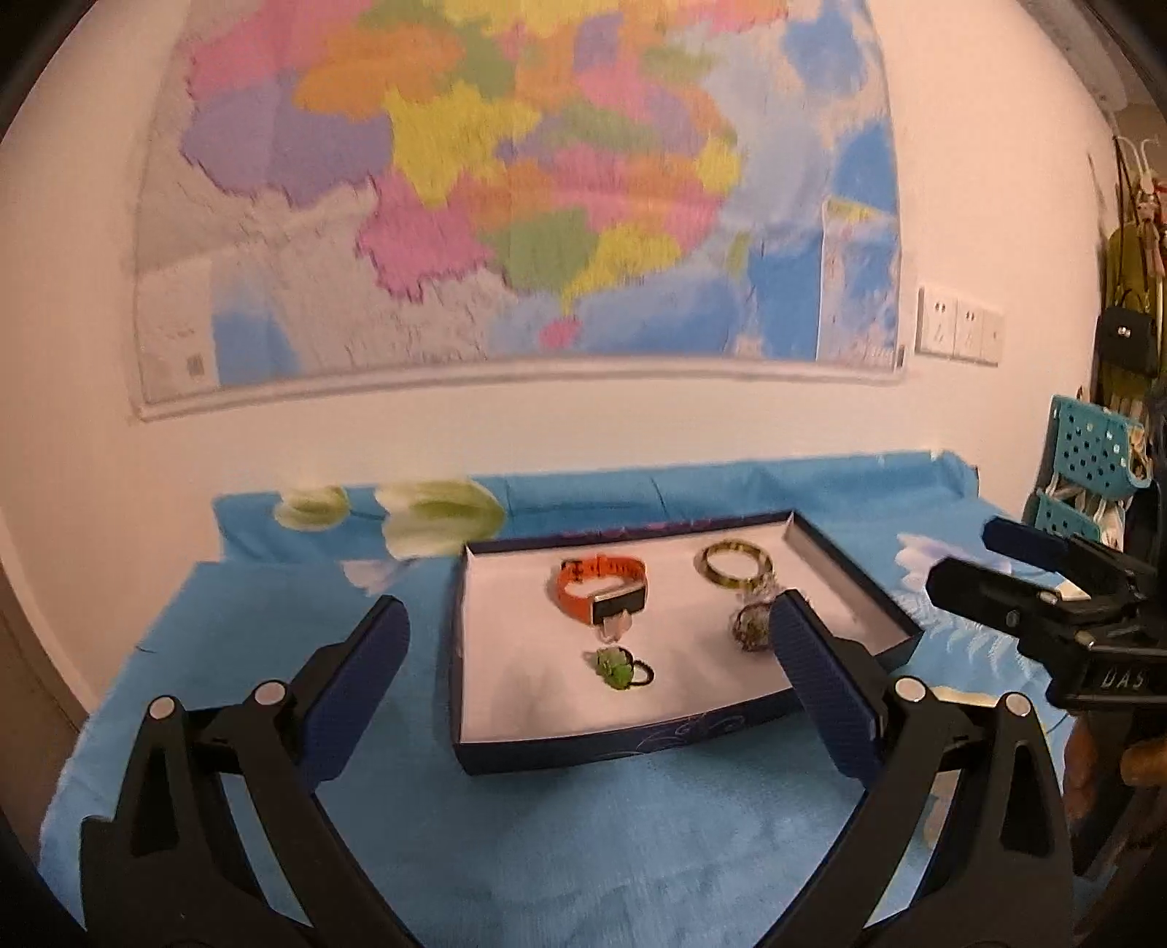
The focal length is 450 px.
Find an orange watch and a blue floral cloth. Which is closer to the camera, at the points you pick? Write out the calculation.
Orange watch: at (610, 610), depth: about 29.3 cm
Blue floral cloth: at (691, 844), depth: about 14.9 cm
Depths: 14.9 < 29.3
Closer to the camera: blue floral cloth
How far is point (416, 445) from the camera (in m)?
0.40
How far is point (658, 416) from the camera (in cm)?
42.8
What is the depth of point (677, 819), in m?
0.16
